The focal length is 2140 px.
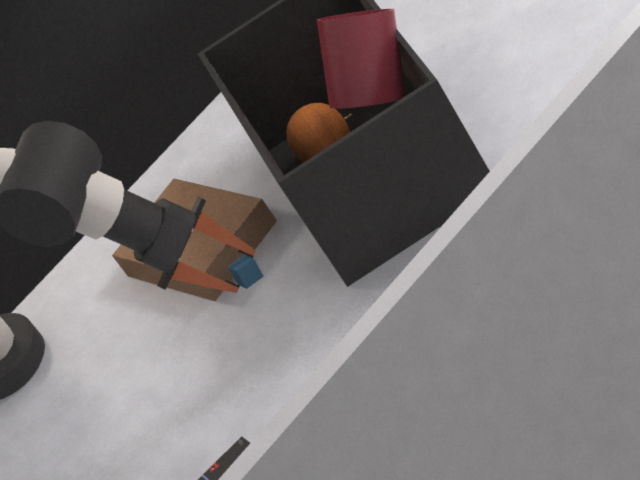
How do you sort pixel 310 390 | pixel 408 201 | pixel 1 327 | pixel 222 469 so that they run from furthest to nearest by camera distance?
pixel 1 327, pixel 408 201, pixel 222 469, pixel 310 390

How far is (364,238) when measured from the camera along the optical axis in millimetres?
2328

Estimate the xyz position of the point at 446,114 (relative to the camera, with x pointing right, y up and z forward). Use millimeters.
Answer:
(135, 134, 2276)

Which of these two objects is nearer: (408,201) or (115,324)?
(408,201)

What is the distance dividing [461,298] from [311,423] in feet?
0.576

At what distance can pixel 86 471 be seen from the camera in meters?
2.345

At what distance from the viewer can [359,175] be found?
228.1 centimetres

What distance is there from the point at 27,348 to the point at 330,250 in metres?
0.406

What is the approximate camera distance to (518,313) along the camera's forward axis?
1844mm

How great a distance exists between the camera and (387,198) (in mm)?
2310

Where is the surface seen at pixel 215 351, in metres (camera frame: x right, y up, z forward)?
(-0.116, -0.124, 2.384)

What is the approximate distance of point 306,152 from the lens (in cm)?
246.7

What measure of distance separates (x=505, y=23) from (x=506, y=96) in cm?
13.2

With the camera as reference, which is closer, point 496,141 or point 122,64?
point 496,141

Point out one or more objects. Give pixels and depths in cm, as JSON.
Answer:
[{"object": "block", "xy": [245, 271], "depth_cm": 228.2}]

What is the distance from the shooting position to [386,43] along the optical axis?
232.3 centimetres

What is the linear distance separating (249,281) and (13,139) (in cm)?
55.9

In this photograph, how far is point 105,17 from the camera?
2757 millimetres
